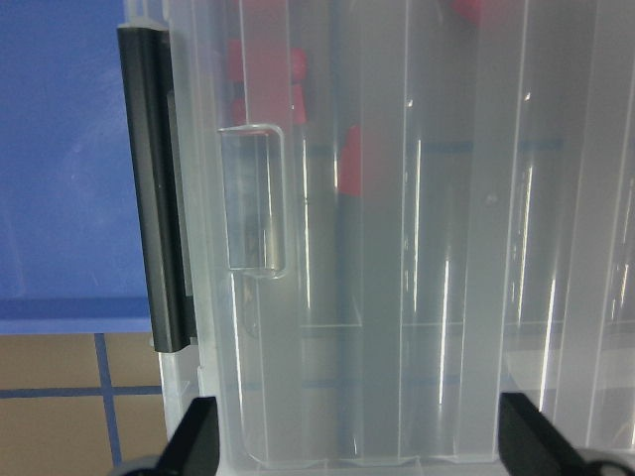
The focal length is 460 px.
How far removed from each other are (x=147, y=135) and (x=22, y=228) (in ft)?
0.868

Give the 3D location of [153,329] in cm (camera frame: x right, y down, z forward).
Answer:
(-9.7, 5.2, 26.6)

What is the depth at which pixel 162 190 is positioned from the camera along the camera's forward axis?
0.246 metres

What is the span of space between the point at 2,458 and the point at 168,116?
462 mm

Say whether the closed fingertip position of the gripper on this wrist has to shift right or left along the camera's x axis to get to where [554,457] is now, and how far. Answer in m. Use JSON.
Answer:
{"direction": "right", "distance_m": 0.044}

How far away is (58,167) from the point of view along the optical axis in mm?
410

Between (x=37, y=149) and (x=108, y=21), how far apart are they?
0.420ft

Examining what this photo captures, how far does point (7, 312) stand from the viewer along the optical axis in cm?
42.5

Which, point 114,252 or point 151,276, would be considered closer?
point 151,276

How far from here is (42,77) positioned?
39.2 cm

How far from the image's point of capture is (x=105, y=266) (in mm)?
432

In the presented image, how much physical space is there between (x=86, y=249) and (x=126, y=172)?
0.275ft

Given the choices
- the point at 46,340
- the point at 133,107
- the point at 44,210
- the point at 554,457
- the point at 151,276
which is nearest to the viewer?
the point at 554,457

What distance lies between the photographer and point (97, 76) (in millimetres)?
393

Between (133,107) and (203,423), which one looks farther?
(133,107)

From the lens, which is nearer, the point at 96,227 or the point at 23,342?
the point at 96,227

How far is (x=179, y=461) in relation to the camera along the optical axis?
0.111 m

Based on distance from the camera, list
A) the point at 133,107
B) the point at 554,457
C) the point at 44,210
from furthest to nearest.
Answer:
1. the point at 44,210
2. the point at 133,107
3. the point at 554,457

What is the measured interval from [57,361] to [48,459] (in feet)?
0.388

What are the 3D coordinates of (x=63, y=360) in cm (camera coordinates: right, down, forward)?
(-25.6, 12.0, 45.7)

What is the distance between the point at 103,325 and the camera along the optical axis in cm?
41.9

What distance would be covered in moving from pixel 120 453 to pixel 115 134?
330 mm

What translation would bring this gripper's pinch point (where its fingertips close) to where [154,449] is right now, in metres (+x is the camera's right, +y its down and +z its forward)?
(-0.187, 0.164, 0.323)

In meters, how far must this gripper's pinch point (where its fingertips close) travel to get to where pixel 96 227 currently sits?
0.348

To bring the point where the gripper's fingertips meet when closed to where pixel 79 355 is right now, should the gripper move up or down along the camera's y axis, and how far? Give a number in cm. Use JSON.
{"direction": "down", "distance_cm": 5.7}

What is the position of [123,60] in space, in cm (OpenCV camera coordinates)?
(-9.8, -8.9, 22.9)

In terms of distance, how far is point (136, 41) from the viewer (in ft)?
0.743
